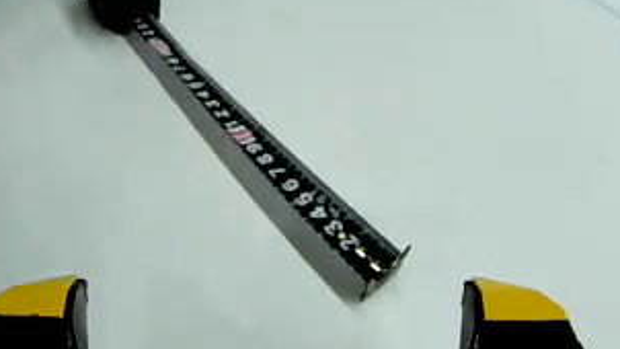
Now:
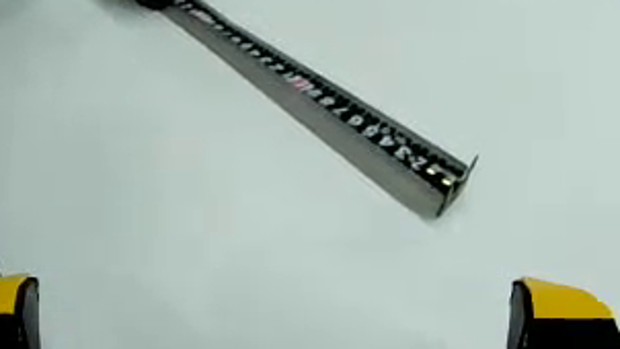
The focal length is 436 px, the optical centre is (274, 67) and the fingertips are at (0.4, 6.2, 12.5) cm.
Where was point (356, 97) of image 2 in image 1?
[295, 157]
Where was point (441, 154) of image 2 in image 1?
[374, 235]
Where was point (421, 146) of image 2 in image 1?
[355, 223]
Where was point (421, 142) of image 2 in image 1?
[356, 218]
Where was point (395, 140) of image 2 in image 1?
[328, 212]
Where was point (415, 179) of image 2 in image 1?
[341, 261]
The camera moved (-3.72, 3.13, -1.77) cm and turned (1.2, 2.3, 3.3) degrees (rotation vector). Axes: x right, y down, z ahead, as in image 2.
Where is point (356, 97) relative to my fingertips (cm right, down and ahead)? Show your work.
Match in image 1: (295, 157)
Lens distortion: small
Without the rotation = (295, 157) rotated by (-1.2, -2.3, -3.3) degrees = (283, 166)
Parallax in x = 283 − 356 = -73 px
Pixels from centre = 283 − 274 = 9 px
Depth = (focal length × move right − pixels from centre × move ahead) / parallax = (436 × (-3.72) − 9 × (-1.77)) / (-73) = (-1621.92 − (-15.93)) / (-73) = -1605.99 / (-73) = 22.0 cm
Right of the camera = (x − centre x) × depth / focal length = (356 − 274) × 22.0 / 436 = 4.1 cm
Down from the camera = (y − centre y) × depth / focal length = (97 − 67) × 22.0 / 436 = 1.5 cm
Offset = (right, down, depth) − fingertips = (4.1, 1.5, 22.0) − (0.4, 6.2, 12.5) = (3.7, -4.7, 9.5) cm
Between the fingers? no
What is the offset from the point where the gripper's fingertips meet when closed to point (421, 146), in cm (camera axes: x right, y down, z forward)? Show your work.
Match in image 1: (355, 223)
Lens distortion: small
Without the rotation = (355, 223) rotated by (-1.2, -2.3, -3.3) degrees = (347, 228)
Parallax in y = 228 − 146 = 82 px
Pixels from centre = 228 − 67 = 161 px
Depth = (focal length × move down − pixels from centre × move ahead) / parallax = (436 × 3.13 − 161 × (-1.77)) / 82 = (1364.68 − (-284.97)) / 82 = 1649.65 / 82 = 20.1 cm
Right of the camera ≈ 7.1 cm
Down from the camera ≈ 3.8 cm
Offset = (right, down, depth) − fingertips = (7.1, 3.8, 20.1) − (0.4, 6.2, 12.5) = (6.7, -2.4, 7.6) cm
Between the fingers? no
